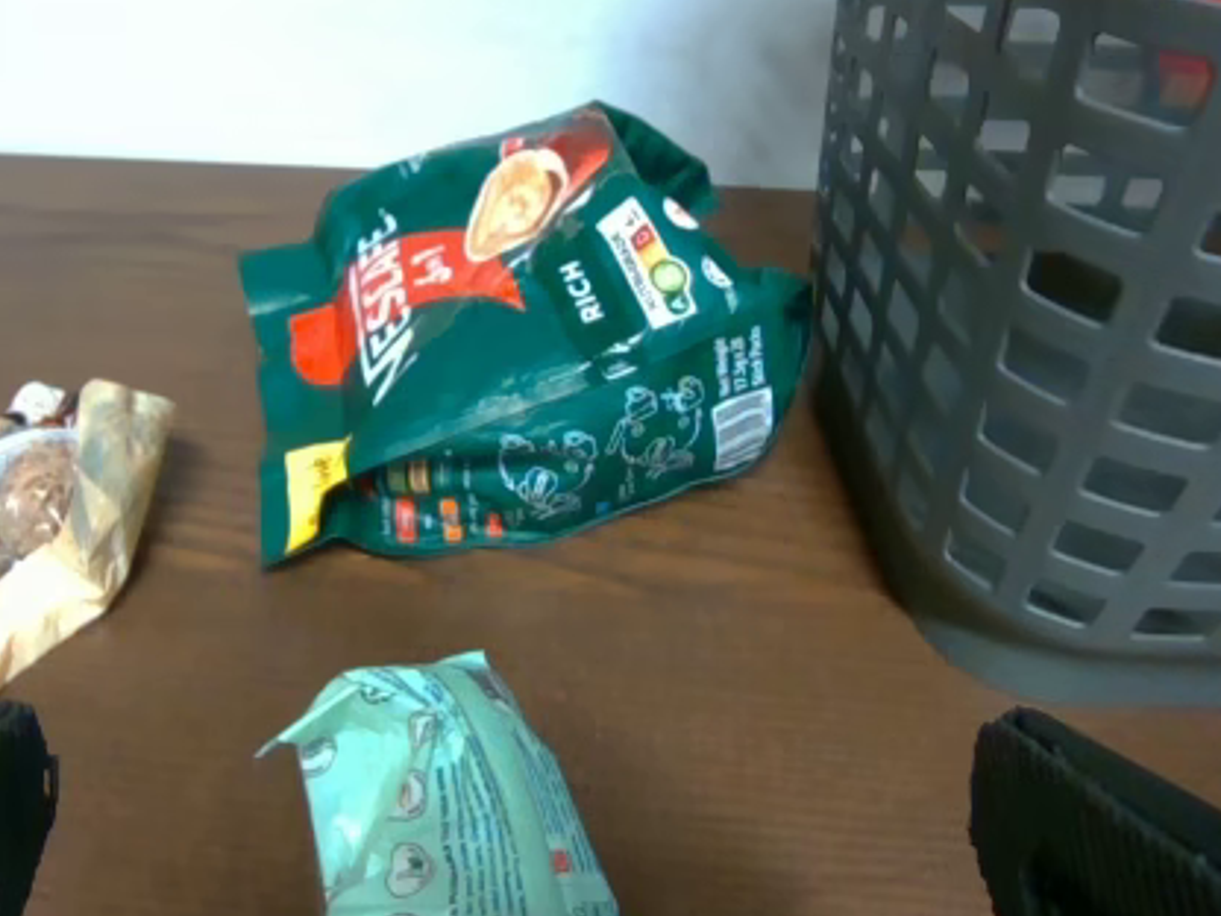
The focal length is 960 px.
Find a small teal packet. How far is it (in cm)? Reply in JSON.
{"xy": [459, 864], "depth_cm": 20.1}
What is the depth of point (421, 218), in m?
0.402
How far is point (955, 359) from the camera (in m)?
0.254
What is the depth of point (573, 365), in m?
0.307
